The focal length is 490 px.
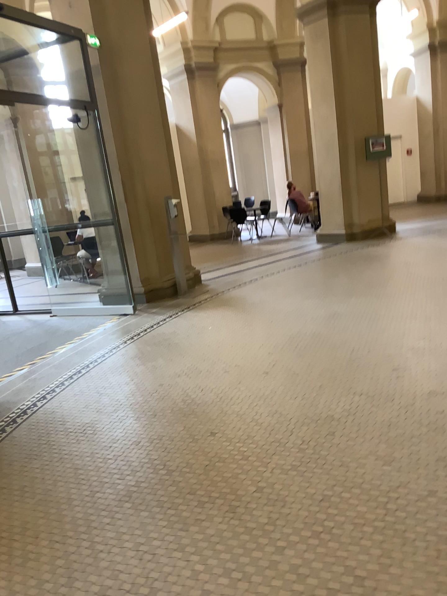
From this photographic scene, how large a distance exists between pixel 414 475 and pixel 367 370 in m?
1.23

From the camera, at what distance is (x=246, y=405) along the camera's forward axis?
3.19 meters

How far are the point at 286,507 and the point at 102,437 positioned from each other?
1335mm

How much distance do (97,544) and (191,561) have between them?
17.4 inches

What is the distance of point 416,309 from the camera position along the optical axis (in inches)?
180

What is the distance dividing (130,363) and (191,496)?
2.07m

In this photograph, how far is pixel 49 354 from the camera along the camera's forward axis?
4.87 meters

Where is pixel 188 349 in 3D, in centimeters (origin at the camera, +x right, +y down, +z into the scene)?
(-32, 47, 440)

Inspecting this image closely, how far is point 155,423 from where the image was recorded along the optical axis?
3.11 metres

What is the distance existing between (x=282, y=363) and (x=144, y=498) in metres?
1.70

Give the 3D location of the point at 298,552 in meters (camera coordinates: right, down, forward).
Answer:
(0.28, 0.99, 1.91)

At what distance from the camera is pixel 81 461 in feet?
9.17

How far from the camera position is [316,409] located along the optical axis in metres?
3.00

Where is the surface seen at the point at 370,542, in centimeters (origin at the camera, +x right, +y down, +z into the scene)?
(56, 95, 190)

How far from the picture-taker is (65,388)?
3.90 m

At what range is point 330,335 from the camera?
167 inches

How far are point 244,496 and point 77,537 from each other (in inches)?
30.0

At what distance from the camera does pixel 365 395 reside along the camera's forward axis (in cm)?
308
